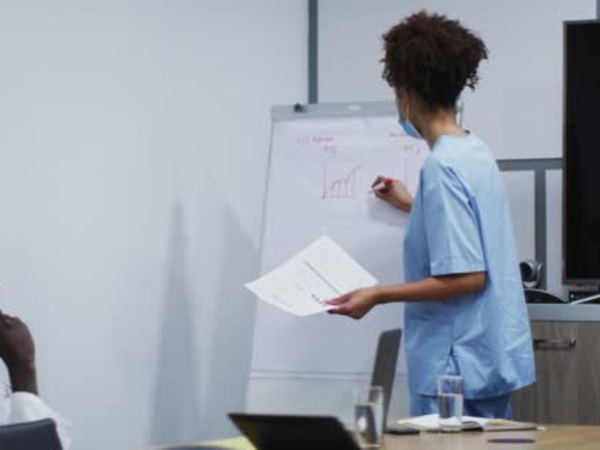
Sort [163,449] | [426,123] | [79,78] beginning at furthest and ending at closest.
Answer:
[79,78]
[426,123]
[163,449]

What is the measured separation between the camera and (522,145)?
283 inches

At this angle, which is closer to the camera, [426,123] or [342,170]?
[426,123]

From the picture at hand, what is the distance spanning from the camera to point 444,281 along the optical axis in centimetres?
478

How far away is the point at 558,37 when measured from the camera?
715 cm

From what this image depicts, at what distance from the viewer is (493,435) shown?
360 cm

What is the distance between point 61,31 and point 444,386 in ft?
8.55

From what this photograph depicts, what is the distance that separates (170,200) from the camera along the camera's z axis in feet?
22.0

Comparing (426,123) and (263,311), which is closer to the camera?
(426,123)

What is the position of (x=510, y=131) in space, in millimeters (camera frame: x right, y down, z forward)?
(720, -319, 7226)

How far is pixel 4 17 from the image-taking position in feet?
18.6

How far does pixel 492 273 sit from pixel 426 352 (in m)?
0.24

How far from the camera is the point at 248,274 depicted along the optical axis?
7.31 meters

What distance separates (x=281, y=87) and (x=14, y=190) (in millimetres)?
2133

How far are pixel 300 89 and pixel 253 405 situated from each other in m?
1.82

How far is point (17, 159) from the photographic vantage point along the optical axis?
18.7ft

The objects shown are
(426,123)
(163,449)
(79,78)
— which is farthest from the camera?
(79,78)

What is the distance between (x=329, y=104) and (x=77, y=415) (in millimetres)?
1235

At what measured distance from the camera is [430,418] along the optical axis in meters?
3.84

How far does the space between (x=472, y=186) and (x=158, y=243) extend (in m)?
1.93

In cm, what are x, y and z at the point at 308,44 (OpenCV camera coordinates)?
(3, -68, 793)

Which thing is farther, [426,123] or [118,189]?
[118,189]

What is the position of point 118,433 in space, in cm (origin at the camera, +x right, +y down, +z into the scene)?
(-54, 63, 633)
